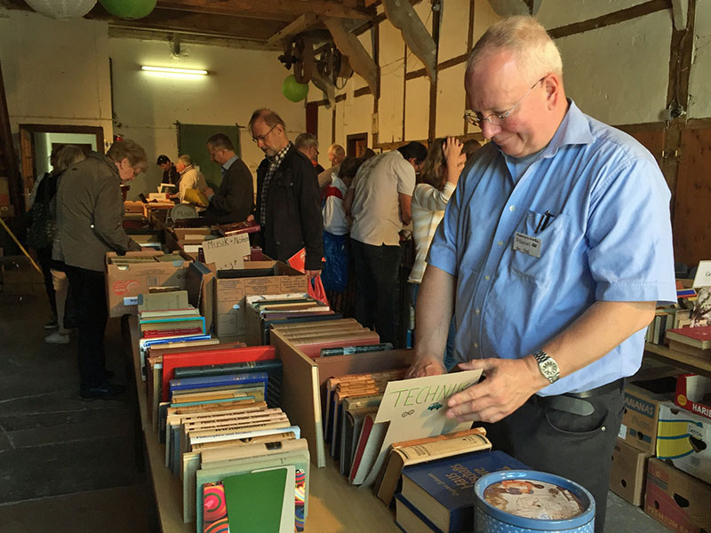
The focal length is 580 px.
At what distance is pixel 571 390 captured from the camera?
128 centimetres

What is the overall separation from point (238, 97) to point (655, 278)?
11568 mm

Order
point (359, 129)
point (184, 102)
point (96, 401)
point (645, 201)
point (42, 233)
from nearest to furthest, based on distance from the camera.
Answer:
point (645, 201) < point (96, 401) < point (42, 233) < point (359, 129) < point (184, 102)

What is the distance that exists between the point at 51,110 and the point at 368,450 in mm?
10428

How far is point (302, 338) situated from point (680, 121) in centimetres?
359

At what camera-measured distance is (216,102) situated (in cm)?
1158

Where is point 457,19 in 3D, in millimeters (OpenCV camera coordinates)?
(1165, -2834, 6609)

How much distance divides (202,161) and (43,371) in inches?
310

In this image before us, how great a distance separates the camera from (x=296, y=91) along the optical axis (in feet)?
31.2

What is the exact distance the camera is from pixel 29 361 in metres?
4.50

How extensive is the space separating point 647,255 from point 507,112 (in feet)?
1.32

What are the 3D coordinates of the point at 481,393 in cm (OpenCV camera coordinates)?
(24, 24, 111)

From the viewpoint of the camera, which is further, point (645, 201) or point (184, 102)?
point (184, 102)

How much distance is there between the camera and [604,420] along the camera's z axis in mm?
1333

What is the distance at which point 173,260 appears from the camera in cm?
309

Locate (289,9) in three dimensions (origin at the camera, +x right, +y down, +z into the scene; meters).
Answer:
(-0.95, -3.71, 8.29)

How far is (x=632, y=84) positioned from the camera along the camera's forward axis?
4.38 m

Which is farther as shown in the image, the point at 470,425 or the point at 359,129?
the point at 359,129

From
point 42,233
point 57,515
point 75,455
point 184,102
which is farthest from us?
point 184,102

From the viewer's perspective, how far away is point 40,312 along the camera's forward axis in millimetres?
6026

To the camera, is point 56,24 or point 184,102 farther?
point 184,102

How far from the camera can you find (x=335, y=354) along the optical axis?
1582mm

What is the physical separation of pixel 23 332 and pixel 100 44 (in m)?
6.62
